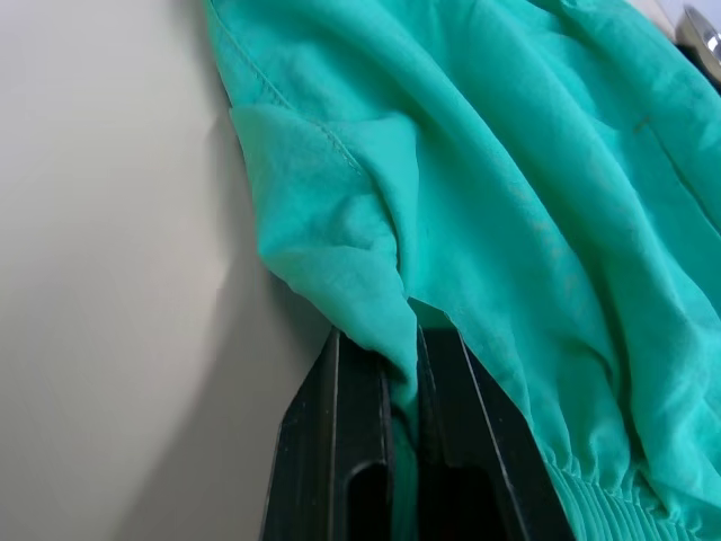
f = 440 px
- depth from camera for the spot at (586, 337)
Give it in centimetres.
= 10.5
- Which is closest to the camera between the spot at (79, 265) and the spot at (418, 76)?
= spot at (79, 265)
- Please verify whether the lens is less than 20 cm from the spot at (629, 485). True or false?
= true
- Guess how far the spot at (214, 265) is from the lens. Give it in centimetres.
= 9.7
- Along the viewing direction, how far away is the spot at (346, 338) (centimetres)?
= 6.7
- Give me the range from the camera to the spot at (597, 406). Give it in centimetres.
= 10.1
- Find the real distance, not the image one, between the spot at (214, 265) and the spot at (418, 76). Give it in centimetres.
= 6.7
